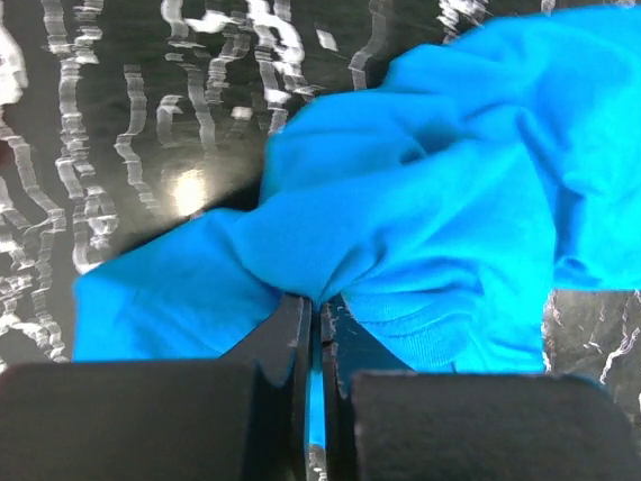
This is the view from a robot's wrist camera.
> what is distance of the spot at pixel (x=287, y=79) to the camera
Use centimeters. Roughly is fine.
23
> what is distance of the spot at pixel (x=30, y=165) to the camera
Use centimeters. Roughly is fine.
24
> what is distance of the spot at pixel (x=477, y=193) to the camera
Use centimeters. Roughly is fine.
20
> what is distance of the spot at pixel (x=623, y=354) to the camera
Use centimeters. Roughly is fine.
28
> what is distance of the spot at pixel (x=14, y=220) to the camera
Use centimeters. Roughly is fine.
24
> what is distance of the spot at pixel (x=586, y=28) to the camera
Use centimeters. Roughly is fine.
22
